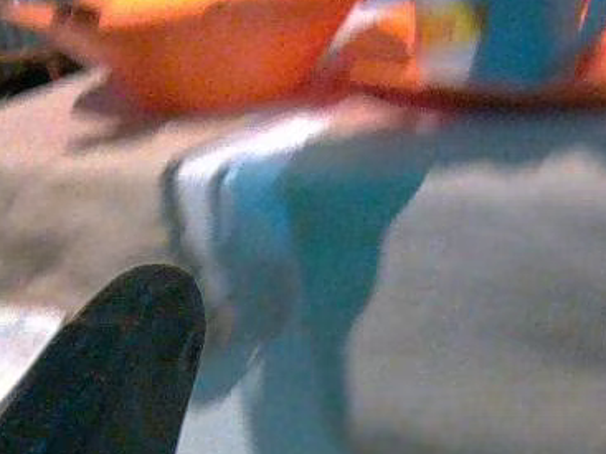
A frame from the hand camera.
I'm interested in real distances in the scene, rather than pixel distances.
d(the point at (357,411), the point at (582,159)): 13.8 centimetres
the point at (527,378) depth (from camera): 24.8 centimetres
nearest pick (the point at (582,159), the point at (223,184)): the point at (582,159)
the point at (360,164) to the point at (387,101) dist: 8.1 centimetres
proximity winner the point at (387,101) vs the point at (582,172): the point at (582,172)
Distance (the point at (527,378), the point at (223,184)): 14.1 centimetres
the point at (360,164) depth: 25.2 centimetres
